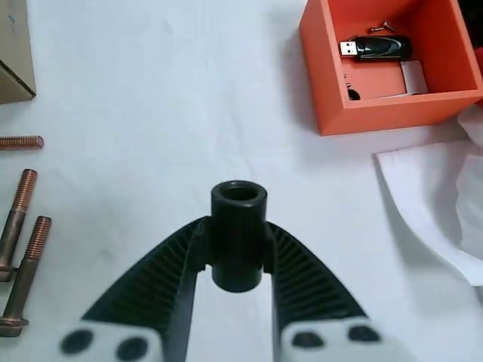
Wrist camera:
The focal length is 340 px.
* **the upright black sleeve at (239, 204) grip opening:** 0.023 m.
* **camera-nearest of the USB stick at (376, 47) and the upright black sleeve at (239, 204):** The upright black sleeve.
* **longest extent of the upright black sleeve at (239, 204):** 0.044 m.
